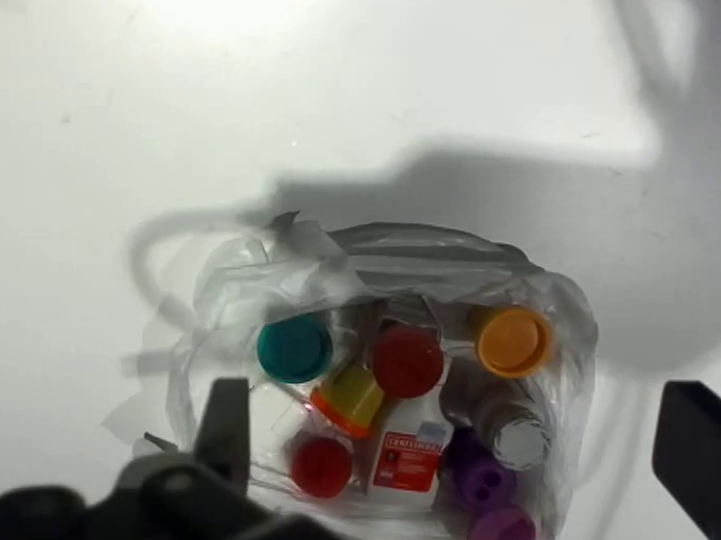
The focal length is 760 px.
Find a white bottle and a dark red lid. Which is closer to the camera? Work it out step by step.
White bottle: at (412, 435), depth ≈ 56.9 cm
Dark red lid: at (407, 352), depth ≈ 48.3 cm
Comparison: 48.3 < 56.9
Closer: dark red lid
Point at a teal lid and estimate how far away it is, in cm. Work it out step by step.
Position in the image: (292, 340)
Edges: (259, 360), (330, 341)
Span in the image = √((330 − 259)² + (360 − 341)²) = 73 px
Physical span ≈ 5.1 cm
Distance from the camera = focal length × physical span ÷ span in the image = 760 × 5.1 ÷ 73 = 53.1 cm
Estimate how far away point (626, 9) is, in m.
0.501
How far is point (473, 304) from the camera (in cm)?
54.9
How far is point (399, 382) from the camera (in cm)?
48.7
